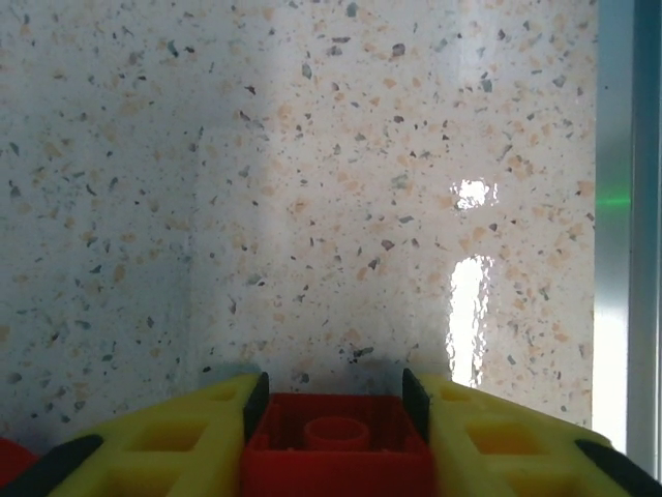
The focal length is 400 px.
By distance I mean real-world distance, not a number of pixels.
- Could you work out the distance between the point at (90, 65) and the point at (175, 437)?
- I get 90 millimetres.
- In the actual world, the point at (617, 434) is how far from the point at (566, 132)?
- Just about 77 millimetres.
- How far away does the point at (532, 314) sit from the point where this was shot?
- Looks like 99 millimetres.
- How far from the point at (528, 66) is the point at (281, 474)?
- They're about 108 millimetres apart.
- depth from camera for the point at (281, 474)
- The camera is 65 millimetres from the point at (281, 474).
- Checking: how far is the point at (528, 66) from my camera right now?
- Its depth is about 102 millimetres.
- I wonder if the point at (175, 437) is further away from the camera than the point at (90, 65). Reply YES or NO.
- NO.
